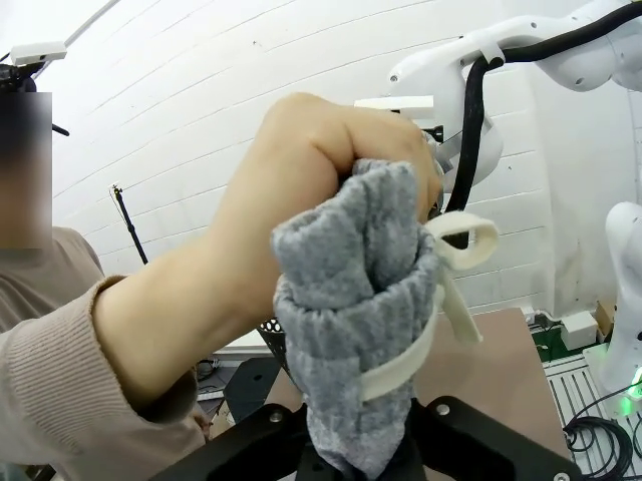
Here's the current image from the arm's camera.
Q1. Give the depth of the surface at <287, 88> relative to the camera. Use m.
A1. 1.60 metres

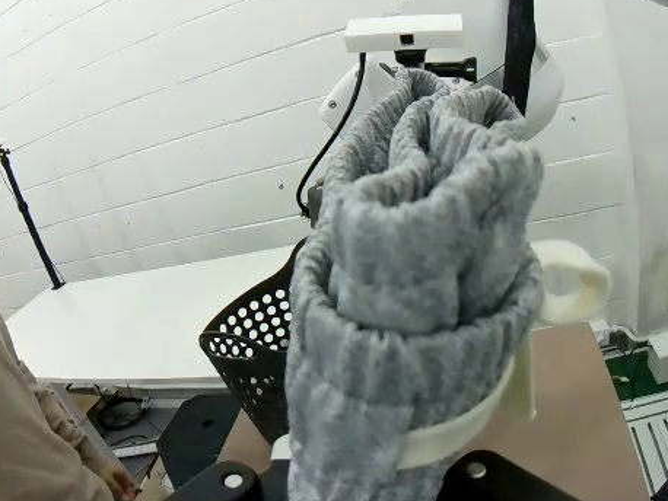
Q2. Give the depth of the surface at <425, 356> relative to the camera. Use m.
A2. 0.07 metres

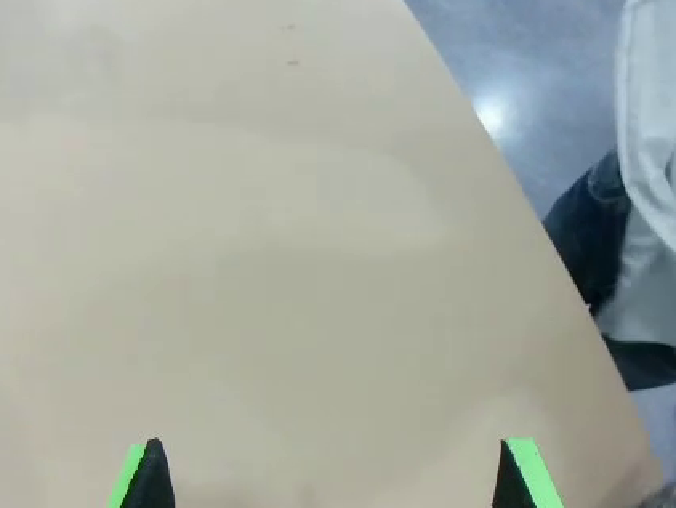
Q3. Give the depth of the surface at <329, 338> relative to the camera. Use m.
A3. 0.49 metres

